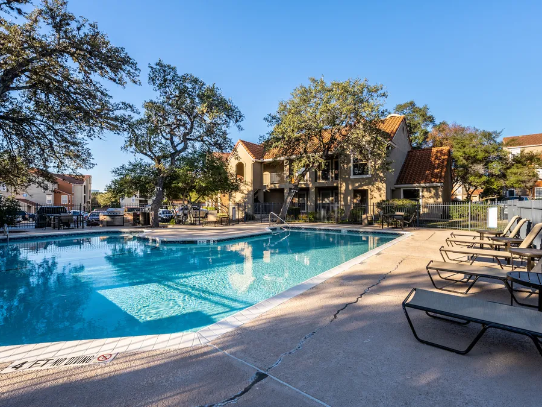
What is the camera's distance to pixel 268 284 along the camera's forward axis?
21.8ft

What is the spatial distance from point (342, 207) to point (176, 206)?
1559 cm

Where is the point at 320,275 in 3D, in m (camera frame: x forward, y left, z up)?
(5.67, -1.04, -1.47)

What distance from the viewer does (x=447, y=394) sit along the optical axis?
2.07 m

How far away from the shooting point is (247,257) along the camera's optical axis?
10045 millimetres

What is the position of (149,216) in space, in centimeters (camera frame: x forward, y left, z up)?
(2154, 914, -99)

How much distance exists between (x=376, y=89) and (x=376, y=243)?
9.92 meters

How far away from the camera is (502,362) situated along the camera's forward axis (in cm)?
245

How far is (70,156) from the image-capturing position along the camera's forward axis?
1770 cm

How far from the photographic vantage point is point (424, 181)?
64.0 ft

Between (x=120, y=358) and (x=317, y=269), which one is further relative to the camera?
(x=317, y=269)

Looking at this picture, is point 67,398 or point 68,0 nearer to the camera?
point 67,398

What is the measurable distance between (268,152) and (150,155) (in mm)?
10308

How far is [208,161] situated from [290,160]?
6112 millimetres

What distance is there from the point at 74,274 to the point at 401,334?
8.59 meters

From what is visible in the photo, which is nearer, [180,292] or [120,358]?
[120,358]

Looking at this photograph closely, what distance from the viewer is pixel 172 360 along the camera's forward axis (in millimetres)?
2665

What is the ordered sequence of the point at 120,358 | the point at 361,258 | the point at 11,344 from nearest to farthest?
the point at 120,358
the point at 11,344
the point at 361,258

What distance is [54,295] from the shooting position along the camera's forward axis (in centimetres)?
633

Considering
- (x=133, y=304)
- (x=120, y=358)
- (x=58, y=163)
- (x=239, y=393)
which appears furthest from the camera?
(x=58, y=163)

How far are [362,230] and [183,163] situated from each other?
12.7m

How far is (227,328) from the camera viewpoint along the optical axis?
3.38m

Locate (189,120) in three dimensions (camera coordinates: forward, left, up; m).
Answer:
(19.17, 5.46, 5.61)
